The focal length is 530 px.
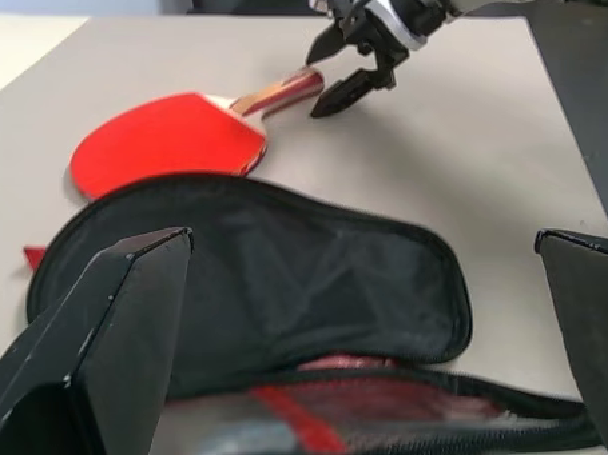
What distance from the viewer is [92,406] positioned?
0.06 metres

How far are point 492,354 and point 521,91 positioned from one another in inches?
12.33

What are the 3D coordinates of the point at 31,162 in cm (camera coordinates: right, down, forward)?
(-24.3, -5.8, 47.1)

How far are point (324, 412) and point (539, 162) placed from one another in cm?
27.9

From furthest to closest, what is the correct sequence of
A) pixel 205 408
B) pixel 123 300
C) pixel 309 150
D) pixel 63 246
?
pixel 309 150 > pixel 63 246 > pixel 205 408 > pixel 123 300

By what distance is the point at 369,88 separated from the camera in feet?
1.48

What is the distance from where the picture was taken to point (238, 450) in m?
0.26

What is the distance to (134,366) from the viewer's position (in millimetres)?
74

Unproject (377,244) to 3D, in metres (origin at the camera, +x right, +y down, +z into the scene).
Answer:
(0.048, 0.012, 0.346)

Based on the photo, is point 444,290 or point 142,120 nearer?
point 444,290

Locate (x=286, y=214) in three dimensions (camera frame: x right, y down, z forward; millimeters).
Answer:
(-12, -9, 371)

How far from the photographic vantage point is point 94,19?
73.6 centimetres

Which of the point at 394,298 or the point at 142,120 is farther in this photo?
the point at 142,120

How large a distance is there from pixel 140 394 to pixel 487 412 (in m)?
0.23

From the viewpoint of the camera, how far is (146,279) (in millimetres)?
80

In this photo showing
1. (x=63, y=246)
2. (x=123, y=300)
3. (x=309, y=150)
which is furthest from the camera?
(x=309, y=150)

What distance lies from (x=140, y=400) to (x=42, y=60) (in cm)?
67.7

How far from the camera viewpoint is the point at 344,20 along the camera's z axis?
410mm

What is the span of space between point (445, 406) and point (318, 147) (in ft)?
0.84

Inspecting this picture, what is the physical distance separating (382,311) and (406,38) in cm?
23.2

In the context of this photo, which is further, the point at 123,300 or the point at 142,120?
the point at 142,120

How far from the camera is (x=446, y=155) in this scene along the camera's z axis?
43.4cm

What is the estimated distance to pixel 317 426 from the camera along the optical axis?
0.26m
